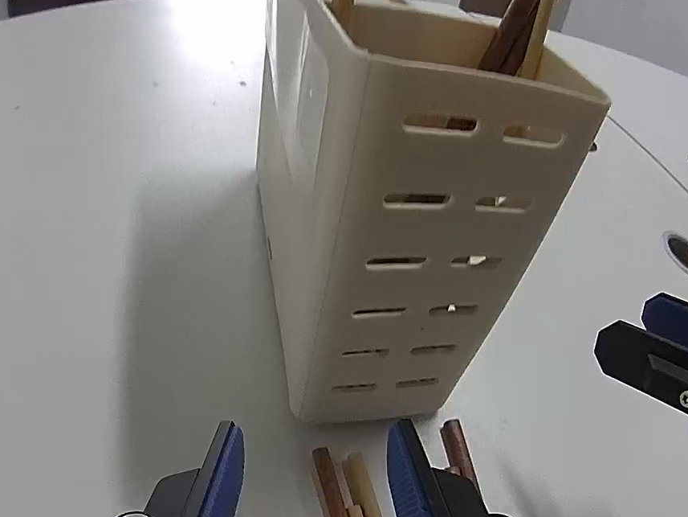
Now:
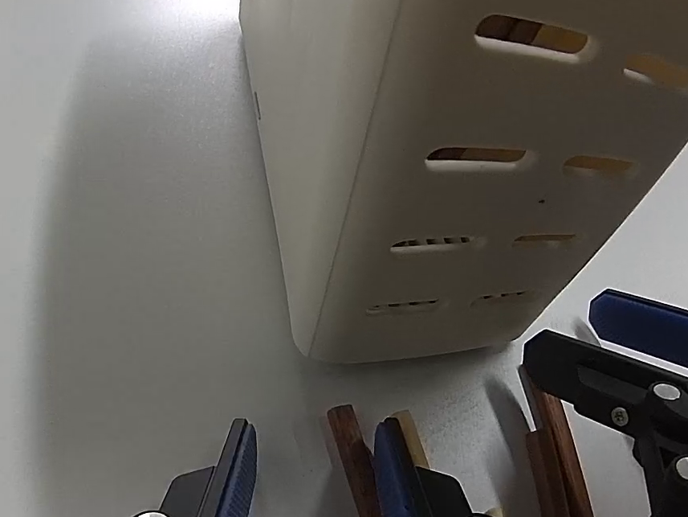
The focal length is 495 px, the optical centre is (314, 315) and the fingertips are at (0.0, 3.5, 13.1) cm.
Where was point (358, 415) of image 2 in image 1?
[332, 457]
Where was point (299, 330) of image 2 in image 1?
[295, 395]
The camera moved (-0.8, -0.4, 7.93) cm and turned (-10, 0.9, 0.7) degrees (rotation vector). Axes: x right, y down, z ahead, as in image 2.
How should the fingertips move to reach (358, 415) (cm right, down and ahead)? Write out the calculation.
Same point in image 1: (332, 457)
Lens distortion: small
With the camera's turn undone = (332, 457) rotated by (10, -0.9, -0.7) degrees = (325, 367)
Shift in y = 367 - 415 = -48 px
Pixels from centre = 367 - 315 = 52 px
Depth = (focal length * move down - pixels from centre * move ahead) / shift = (495 * (-0.4) - 52 * 7.93) / (-48) = (-198 - 412.36) / (-48) = -610.36 / (-48) = 12.7 cm
Right of the camera = (x - centre x) * depth / focal length = (358 - 314) * 12.7 / 495 = 1.1 cm
Down from the camera = (y - centre y) * depth / focal length = (415 - 315) * 12.7 / 495 = 2.6 cm
From the fingertips = (right, down, depth) - fingertips = (1.1, 2.6, 12.7) - (0.0, 3.5, 13.1) = (1.1, -0.9, -0.4) cm
If I closed now, would that point be between the fingertips? yes
